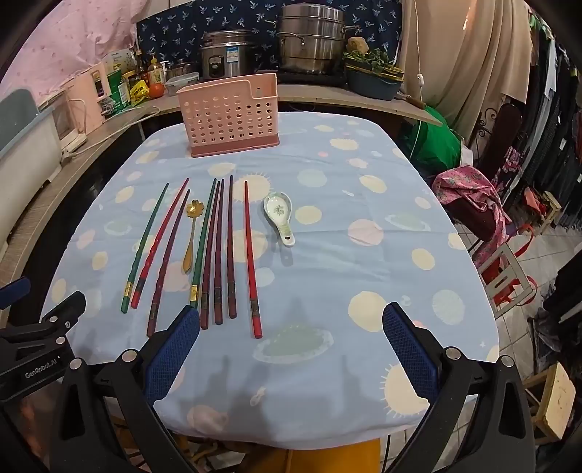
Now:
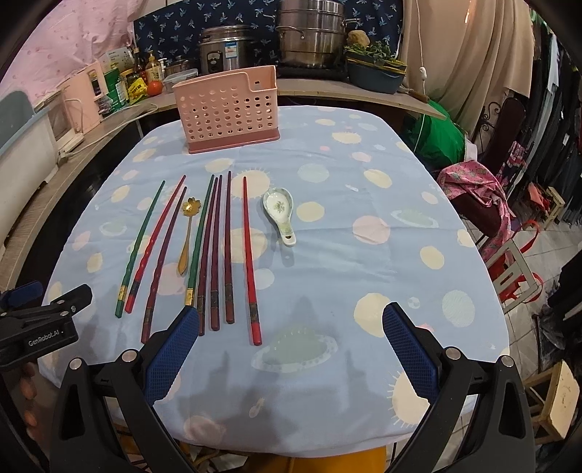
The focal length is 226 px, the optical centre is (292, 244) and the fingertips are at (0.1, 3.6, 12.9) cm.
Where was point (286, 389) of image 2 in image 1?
[286, 380]
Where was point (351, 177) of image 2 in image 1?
[348, 182]
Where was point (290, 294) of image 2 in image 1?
[289, 291]
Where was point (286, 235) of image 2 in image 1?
[285, 236]
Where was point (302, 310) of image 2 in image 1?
[300, 306]
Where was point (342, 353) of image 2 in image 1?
[338, 346]
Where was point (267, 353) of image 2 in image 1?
[268, 345]
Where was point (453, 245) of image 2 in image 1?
[444, 247]
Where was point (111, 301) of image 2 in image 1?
[117, 297]
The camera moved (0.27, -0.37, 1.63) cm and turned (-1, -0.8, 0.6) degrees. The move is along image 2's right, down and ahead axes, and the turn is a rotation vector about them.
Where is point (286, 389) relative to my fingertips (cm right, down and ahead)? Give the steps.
Match in image 1: (286, 380)
Lens distortion: too large to triangulate
Depth by eye ≈ 16.0 cm
Right of the camera ≈ -0.5 cm
Down from the camera ≈ 12.1 cm
Offset = (right, down, depth) − fingertips = (-0.5, 12.1, 16.0) − (0.1, 3.6, 12.9) = (-0.6, 8.5, 3.1) cm
Between the fingers? no
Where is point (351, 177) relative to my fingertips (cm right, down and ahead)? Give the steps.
Match in image 1: (348, 182)
Lens distortion: small
Without the rotation = (348, 182) rotated by (1, 0.8, -0.6) degrees = (351, 177)
Parallax in x = 351 − 351 = 0 px, too small to triangulate
Depth by eye ≈ 32.7 cm
Right of the camera ≈ 9.1 cm
Down from the camera ≈ -10.3 cm
Offset = (right, down, depth) − fingertips = (9.1, -10.3, 32.7) − (0.1, 3.6, 12.9) = (9.0, -13.9, 19.8) cm
Between the fingers? no
